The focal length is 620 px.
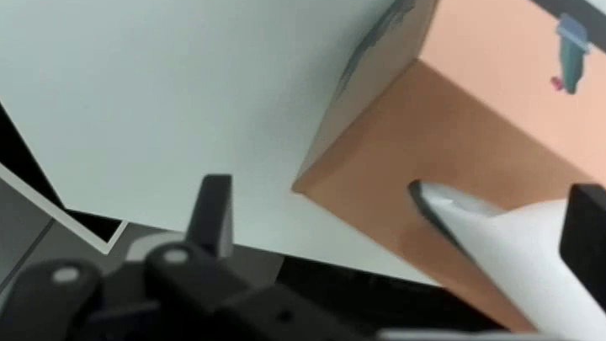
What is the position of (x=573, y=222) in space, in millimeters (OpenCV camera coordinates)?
(68, 13, 159)

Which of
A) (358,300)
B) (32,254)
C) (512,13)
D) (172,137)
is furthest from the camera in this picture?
(32,254)

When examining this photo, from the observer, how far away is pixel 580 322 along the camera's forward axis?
25.1cm

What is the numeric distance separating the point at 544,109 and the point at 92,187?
529mm

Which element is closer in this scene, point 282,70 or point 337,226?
point 282,70

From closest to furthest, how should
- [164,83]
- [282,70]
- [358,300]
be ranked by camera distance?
1. [282,70]
2. [164,83]
3. [358,300]

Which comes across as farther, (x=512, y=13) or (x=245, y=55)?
(x=245, y=55)

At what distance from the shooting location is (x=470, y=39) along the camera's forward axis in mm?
263

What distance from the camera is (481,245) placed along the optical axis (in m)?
0.276

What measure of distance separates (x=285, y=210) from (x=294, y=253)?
6.7cm

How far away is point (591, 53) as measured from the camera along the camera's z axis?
1.005ft

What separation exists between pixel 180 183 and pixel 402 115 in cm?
37.9

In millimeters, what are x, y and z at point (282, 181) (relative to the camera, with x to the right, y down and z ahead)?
(-18, 9, 544)

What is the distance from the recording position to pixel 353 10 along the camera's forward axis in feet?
1.260

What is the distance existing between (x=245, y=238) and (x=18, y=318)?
1.794ft

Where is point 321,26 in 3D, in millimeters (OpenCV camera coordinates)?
(12, -95, 402)

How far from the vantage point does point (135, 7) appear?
444 millimetres

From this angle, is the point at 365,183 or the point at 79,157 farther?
the point at 79,157

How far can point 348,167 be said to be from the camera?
30.4 cm

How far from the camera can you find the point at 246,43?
1.428ft

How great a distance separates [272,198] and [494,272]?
0.315 metres

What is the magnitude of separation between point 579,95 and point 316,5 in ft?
0.571

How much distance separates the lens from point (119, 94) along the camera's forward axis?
0.530 meters
